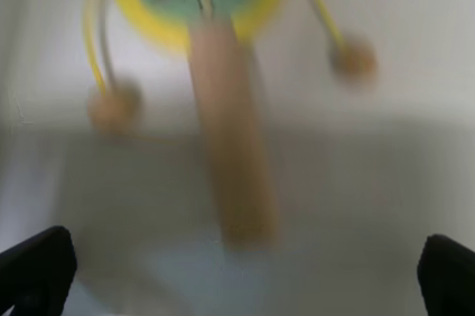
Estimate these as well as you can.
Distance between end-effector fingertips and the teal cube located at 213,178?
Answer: not in view
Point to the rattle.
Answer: 210,54
